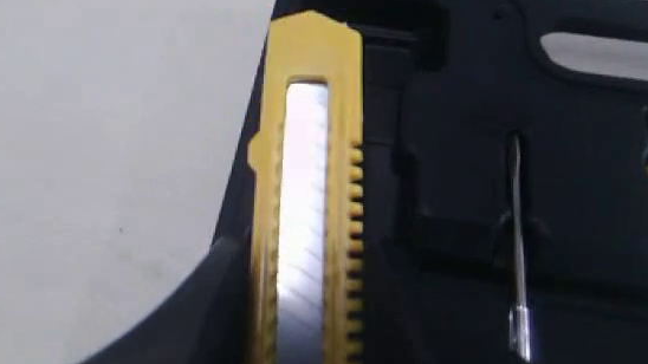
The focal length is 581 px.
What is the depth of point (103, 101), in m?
0.23
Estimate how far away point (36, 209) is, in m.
0.20
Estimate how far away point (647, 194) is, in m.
0.17
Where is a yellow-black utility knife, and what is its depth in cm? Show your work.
Location: (307, 230)
Edge pixels: (253, 227), (361, 227)
Size in the image = 361 - 253 = 108 px
True size ≈ 2.1 cm
Distance from the camera = focal length * true size / size in the image = 581 * 2.1 / 108 = 11.3 cm
